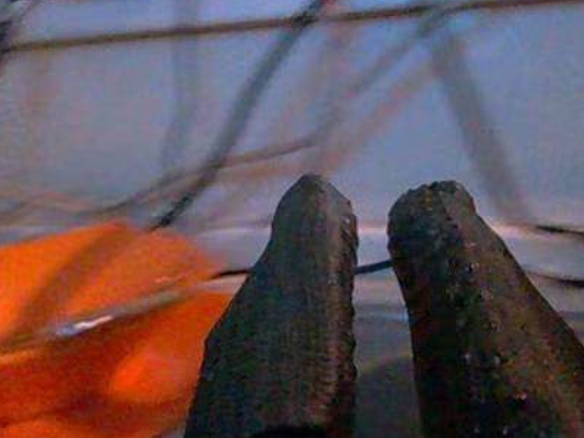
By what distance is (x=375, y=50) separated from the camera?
394 mm

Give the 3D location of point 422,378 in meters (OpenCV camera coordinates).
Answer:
(0.016, 0.019, 0.073)

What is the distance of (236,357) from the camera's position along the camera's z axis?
0.217 ft

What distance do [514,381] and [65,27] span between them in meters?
0.494

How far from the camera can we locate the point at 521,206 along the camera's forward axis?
1.303 ft

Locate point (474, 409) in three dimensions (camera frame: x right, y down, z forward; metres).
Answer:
(0.019, 0.020, 0.062)

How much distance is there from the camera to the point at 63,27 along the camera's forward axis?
1.561 ft

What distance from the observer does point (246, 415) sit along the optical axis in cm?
6.1

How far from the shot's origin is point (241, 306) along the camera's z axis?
0.073 meters

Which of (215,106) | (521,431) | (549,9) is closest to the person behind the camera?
(521,431)

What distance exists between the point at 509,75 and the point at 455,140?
0.186 ft

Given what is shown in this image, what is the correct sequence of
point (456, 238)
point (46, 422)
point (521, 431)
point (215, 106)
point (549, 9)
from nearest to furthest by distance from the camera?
1. point (521, 431)
2. point (456, 238)
3. point (46, 422)
4. point (549, 9)
5. point (215, 106)

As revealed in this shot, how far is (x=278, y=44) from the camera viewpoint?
1.359 feet

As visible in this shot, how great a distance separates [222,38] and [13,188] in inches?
9.70

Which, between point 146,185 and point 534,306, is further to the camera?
point 146,185

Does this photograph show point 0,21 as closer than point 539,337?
No

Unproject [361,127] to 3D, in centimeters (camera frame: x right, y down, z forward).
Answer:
(5.0, -6.6, 41.5)

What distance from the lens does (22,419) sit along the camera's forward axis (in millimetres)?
307

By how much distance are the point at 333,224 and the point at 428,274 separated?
0.058 ft

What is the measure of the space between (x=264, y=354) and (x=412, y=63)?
357 millimetres

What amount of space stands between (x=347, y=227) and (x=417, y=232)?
12mm

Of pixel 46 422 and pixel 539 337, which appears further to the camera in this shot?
pixel 46 422

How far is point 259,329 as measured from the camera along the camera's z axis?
67mm
